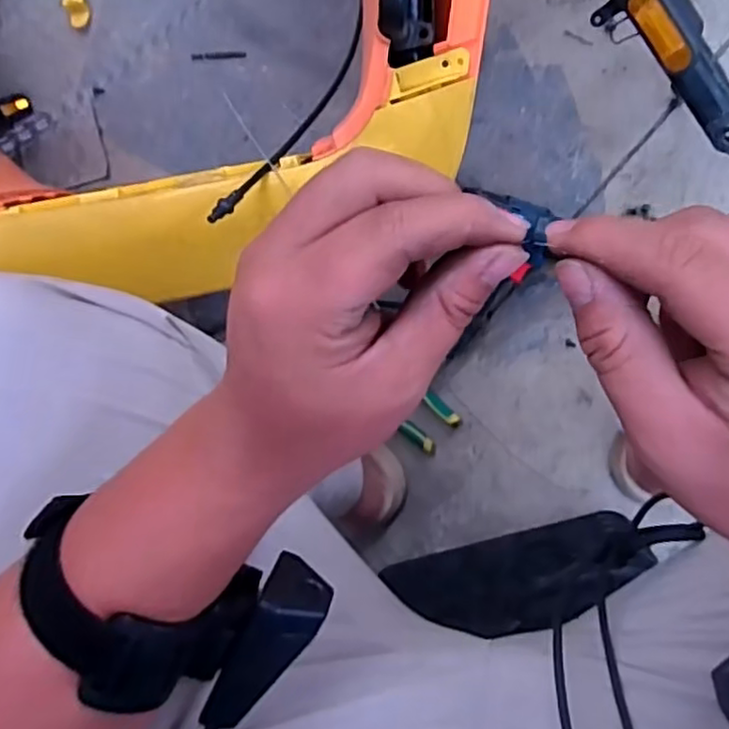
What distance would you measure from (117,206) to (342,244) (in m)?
0.392

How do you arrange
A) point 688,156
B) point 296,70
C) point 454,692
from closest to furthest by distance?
point 454,692
point 688,156
point 296,70

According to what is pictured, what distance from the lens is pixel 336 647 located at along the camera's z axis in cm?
41.4

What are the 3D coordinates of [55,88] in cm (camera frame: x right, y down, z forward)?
(-37.8, -34.8, 84.9)

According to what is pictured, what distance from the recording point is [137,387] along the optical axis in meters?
0.388

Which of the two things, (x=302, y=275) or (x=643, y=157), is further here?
(x=643, y=157)

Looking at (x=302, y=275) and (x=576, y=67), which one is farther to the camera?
(x=576, y=67)

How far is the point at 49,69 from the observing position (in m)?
0.852

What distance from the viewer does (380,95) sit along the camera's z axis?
0.470 m

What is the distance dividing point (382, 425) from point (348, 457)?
0.070 feet

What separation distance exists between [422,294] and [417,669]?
275mm

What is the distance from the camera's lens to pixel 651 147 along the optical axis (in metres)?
0.726

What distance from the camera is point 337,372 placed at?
0.219 m

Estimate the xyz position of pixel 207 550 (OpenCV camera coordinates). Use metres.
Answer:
(-0.053, 0.063, 0.265)

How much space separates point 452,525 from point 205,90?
60.9cm

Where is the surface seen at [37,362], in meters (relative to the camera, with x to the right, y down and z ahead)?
(-0.156, -0.006, 0.359)

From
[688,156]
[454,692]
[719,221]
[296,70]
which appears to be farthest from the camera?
[296,70]

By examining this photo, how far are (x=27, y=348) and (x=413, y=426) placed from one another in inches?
19.96

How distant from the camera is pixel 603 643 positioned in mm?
395

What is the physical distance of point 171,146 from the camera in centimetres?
83.0

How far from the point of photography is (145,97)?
836 mm

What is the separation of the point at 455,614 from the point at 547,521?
0.220 meters
